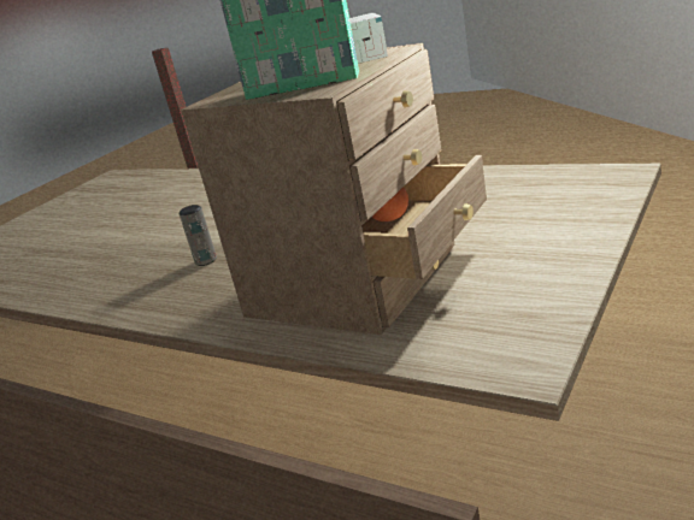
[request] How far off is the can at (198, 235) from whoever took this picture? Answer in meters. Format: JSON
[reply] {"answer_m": 1.54}
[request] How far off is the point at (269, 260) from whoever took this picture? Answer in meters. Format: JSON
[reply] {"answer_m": 1.21}
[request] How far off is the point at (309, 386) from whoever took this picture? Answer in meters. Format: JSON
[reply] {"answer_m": 2.47}
